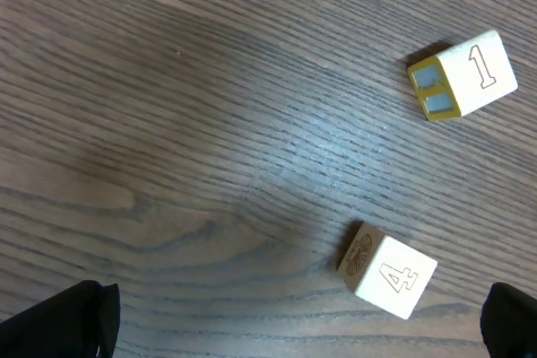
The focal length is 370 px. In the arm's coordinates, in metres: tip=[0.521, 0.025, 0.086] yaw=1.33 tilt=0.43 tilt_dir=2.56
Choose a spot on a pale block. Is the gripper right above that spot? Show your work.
Pale block: at (387, 270)
Spot straight below the gripper: (257, 233)
Error right in the image ≈ 0.054 m
Error up in the image ≈ -0.011 m
Image right, in the arm's axes = (cos(yaw), sin(yaw)) = (cos(1.33), sin(1.33)) = (0.238, 0.971)
Image up, in the arm's axes = (-sin(yaw), cos(yaw)) = (-0.971, 0.238)
Move = error right · image right + error up · image up = 0.054 · (0.238, 0.971) + (-0.011) · (-0.971, 0.238) = (0.024, 0.050) m
Goal = tip + move = (0.521, 0.025) + (0.024, 0.050) = (0.545, 0.075) m
Length of the move = √(0.024² + 0.050²) = 0.055 m
Lined up (within 0.02 m)? 0.055 ≥ 0.02, so no
